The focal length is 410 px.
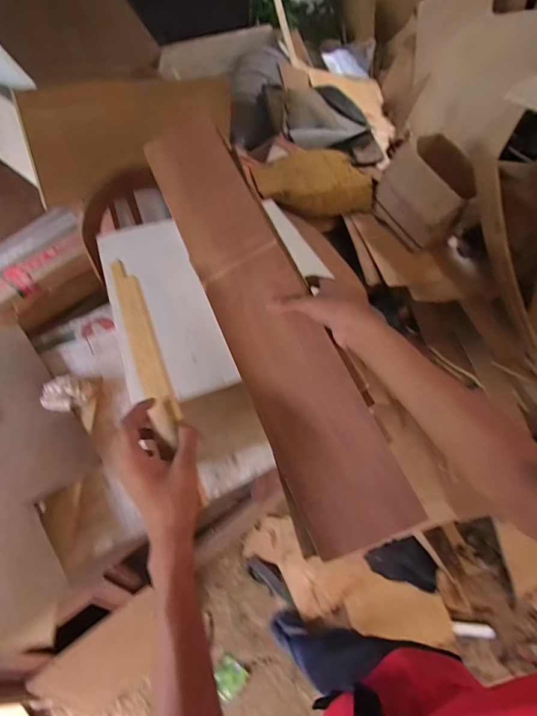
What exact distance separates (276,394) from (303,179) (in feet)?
3.219

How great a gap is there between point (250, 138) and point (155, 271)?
1192 millimetres

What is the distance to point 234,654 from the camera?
130.7 centimetres

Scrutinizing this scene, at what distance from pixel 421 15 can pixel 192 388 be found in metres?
2.052

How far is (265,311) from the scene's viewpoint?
0.534m

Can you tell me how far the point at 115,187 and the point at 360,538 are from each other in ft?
3.932

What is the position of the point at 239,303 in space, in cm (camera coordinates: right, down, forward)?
(-3.9, -7.4, 55.2)

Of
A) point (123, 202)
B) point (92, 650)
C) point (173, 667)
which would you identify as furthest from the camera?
point (123, 202)

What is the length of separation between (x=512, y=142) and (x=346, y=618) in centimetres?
162.3

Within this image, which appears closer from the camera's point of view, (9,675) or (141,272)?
(141,272)

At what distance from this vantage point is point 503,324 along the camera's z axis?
126.9cm

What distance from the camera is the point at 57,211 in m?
1.653

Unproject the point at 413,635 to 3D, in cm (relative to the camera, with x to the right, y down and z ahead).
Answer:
(49.3, 94.3, 137.6)

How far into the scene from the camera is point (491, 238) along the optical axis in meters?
1.084

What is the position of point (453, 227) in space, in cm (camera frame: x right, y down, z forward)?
(54.5, -38.4, 119.1)

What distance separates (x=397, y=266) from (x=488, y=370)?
446mm

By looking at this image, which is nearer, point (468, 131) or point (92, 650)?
point (92, 650)

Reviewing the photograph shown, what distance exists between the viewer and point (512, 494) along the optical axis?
0.387 meters

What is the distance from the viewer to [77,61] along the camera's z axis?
119.2cm

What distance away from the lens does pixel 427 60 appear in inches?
66.96

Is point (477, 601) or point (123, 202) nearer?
point (123, 202)

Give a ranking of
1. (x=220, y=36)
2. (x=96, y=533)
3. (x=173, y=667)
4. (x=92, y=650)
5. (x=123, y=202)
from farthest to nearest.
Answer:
(x=220, y=36)
(x=123, y=202)
(x=92, y=650)
(x=96, y=533)
(x=173, y=667)

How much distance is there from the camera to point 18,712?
1.200 m
